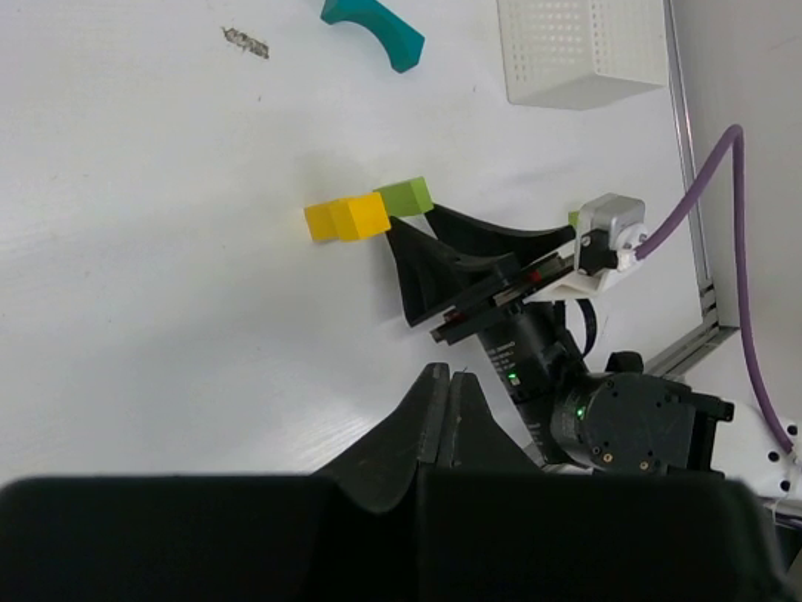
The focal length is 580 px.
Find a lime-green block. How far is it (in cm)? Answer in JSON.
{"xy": [406, 198], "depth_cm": 42.9}
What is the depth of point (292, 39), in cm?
40.5
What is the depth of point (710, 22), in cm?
77.1
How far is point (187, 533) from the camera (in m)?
0.032
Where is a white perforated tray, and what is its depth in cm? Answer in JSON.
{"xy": [580, 15], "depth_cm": 47.3}
